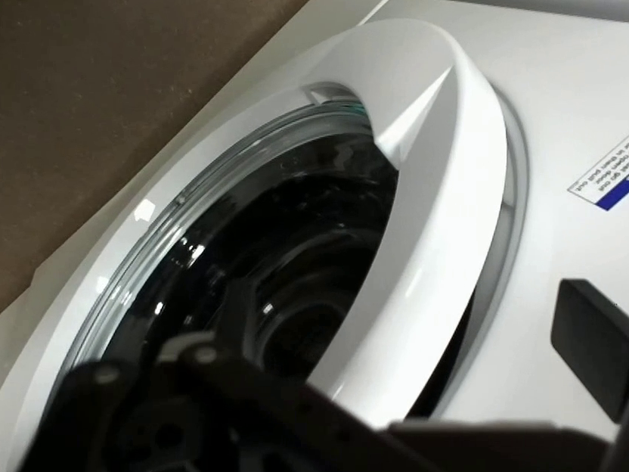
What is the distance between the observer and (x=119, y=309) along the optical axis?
52.1cm

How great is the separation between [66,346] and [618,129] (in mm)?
458

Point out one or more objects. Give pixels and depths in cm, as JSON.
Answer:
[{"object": "door", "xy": [431, 265], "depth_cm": 27.3}]

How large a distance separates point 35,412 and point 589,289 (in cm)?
44.6

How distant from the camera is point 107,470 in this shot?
0.084 metres

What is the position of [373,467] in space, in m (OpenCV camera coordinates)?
(0.008, 0.032, 0.077)

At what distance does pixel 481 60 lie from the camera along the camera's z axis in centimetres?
44.8

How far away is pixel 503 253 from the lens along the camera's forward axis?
0.310 meters

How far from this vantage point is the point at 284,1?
0.848m

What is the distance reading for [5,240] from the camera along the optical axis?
2.788 feet

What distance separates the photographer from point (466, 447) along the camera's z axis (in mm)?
93

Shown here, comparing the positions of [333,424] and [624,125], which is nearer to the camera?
[333,424]

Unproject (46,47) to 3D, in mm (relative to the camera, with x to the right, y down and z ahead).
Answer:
(-369, -260, 755)

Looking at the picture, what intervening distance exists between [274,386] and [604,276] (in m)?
0.216

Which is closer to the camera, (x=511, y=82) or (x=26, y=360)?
(x=511, y=82)

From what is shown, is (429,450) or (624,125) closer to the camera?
(429,450)

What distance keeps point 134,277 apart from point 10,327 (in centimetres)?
37.1

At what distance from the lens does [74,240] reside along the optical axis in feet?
2.804
